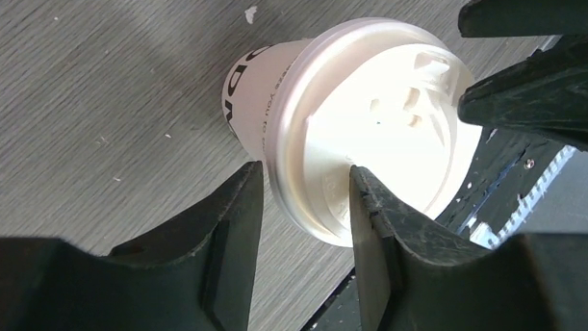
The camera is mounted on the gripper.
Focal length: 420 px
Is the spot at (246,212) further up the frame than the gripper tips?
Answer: No
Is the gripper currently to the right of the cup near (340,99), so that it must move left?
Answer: No
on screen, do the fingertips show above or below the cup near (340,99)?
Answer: Below
